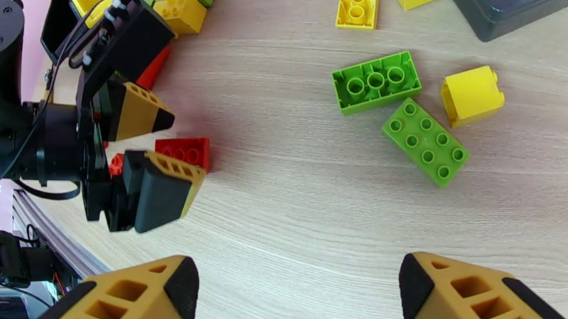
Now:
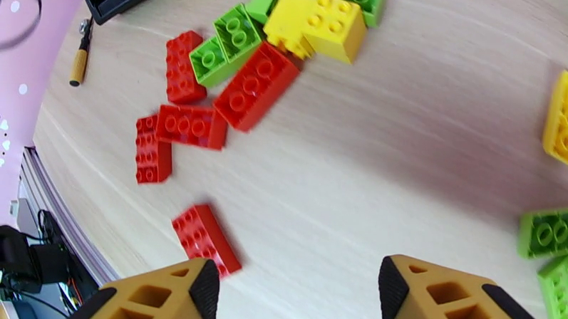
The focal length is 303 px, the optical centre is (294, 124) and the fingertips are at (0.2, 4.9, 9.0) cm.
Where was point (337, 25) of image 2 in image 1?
[176, 9]
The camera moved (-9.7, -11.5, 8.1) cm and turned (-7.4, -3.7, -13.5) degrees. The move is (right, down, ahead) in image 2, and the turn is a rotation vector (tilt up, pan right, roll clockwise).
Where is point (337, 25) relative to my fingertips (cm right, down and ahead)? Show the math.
Match in image 1: (176, 9)
Lens distortion: too large to triangulate
Estimated depth ≈ 18.5 cm
Right of the camera ≈ 2.8 cm
Down from the camera ≈ -6.3 cm
From the fingertips = (right, down, depth) - fingertips = (2.8, -6.3, 18.5) - (0.2, 4.9, 9.0) = (2.6, -11.2, 9.5) cm
Between the fingers? no
